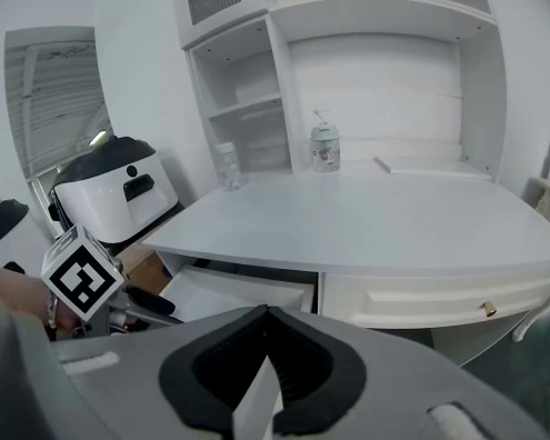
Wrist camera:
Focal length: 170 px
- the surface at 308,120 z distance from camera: 61.6 cm
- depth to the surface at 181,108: 70.9 cm
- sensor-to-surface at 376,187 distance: 37.2 cm
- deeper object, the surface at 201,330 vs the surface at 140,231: The surface at 140,231
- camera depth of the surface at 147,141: 88.7 cm
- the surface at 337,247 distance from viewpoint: 22.1 cm
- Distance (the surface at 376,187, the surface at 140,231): 88.1 cm
